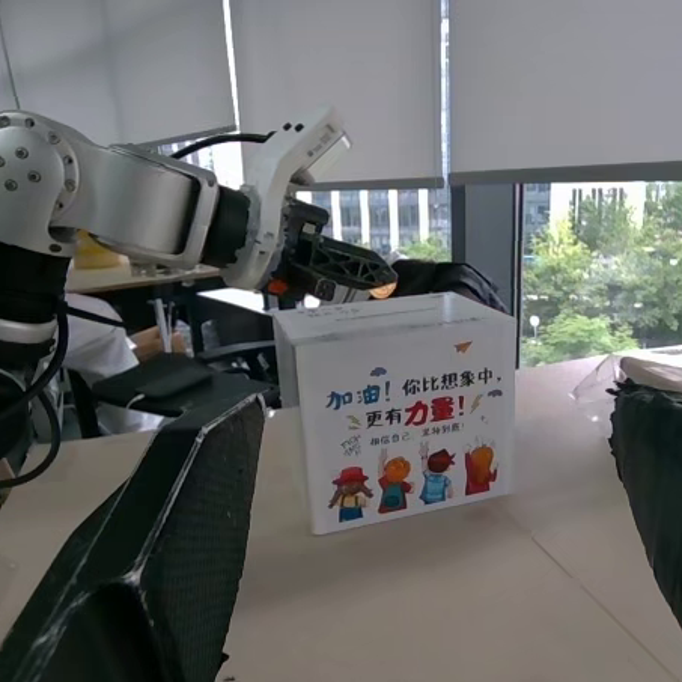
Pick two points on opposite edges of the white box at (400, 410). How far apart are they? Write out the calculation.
True size ≈ 14.8 cm
Edge pixels: (302, 422), (512, 397)
Apparent size = √((512 - 302)² + (422 - 397)²) = 211 px
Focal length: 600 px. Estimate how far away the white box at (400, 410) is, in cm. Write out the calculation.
Distance = focal length · true size / apparent size = 600 · 14.8 / 211 = 42.1 cm
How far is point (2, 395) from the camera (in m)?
0.326
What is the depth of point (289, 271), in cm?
39.0
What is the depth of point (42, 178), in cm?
29.4
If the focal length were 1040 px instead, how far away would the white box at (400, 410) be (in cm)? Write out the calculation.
Distance = focal length · true size / apparent size = 1040 · 14.8 / 211 = 72.9 cm
